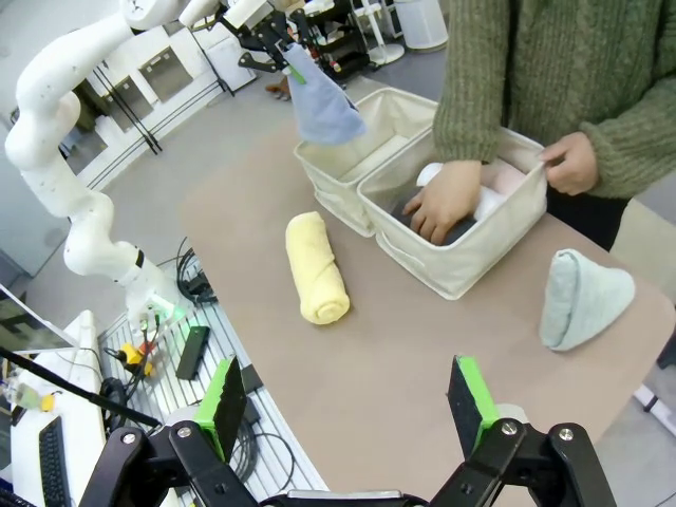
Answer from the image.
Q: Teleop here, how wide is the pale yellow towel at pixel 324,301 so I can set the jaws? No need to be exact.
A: About 3 inches across.
